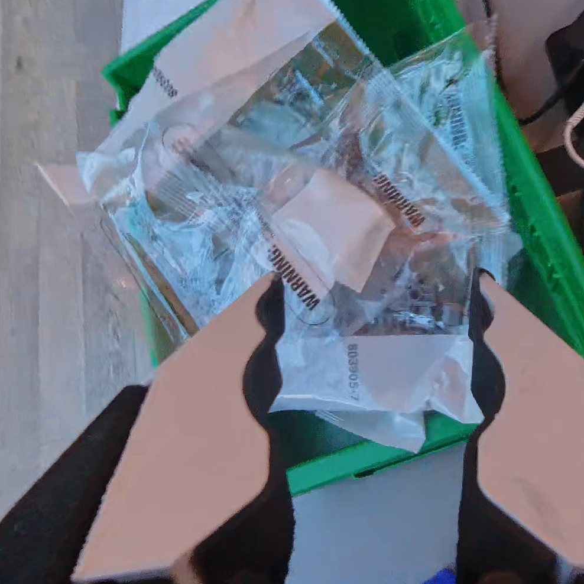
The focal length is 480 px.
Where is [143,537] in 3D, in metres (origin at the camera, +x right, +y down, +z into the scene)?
(-0.019, 0.034, 0.068)

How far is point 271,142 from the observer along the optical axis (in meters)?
0.26

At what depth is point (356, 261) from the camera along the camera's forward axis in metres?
0.23

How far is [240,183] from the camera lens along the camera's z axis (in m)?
0.25

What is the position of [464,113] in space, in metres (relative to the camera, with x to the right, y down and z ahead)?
(0.087, -0.087, 0.228)

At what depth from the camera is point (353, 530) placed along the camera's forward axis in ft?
0.95

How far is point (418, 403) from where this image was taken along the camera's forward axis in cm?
21.8

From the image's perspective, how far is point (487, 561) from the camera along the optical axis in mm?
68

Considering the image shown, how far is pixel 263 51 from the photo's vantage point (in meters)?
0.27

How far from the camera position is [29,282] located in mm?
1614

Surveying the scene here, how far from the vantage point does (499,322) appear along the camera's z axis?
0.342 ft
